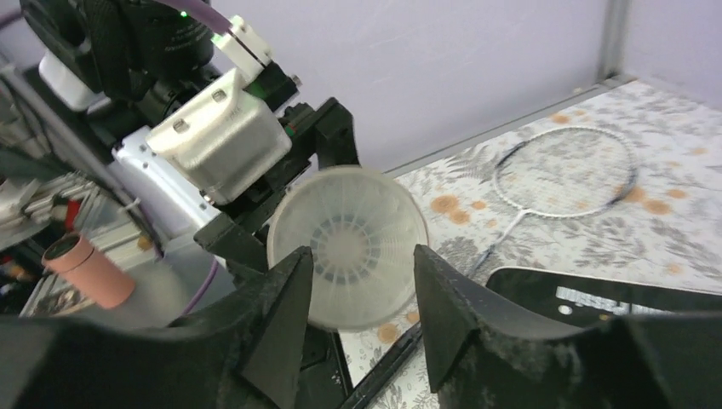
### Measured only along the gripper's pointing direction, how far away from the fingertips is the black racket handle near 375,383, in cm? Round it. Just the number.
3

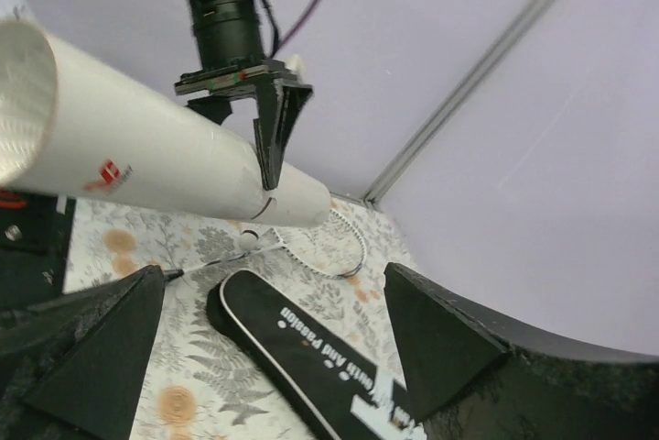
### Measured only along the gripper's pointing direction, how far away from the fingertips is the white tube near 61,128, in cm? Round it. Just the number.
4

